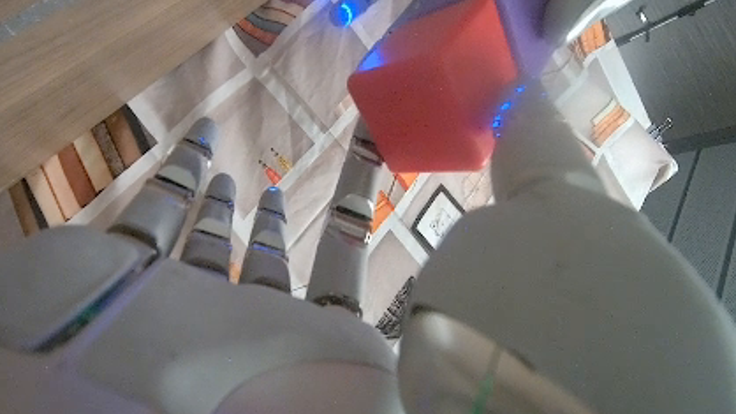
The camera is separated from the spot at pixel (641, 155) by 38.4 inches.
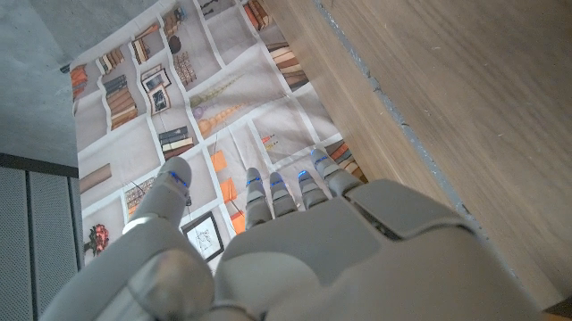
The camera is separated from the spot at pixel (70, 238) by 47.7 inches.
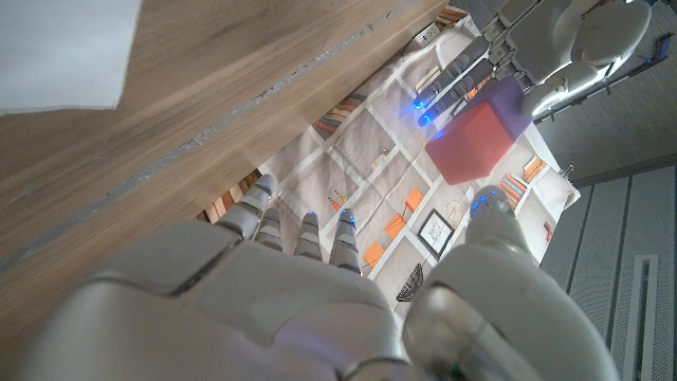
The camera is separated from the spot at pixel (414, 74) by 29.9 inches.
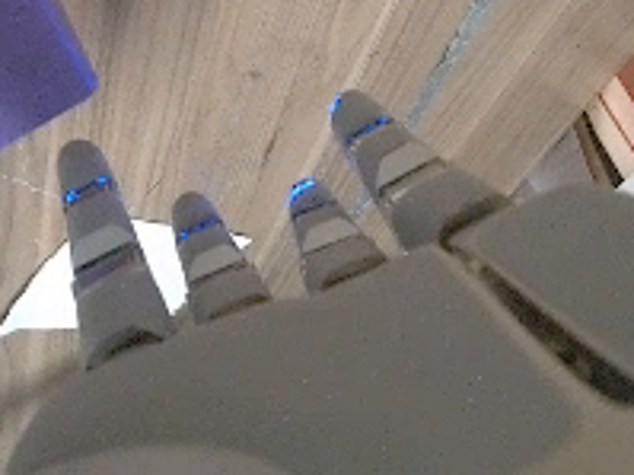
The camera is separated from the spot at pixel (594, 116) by 26.8 inches.
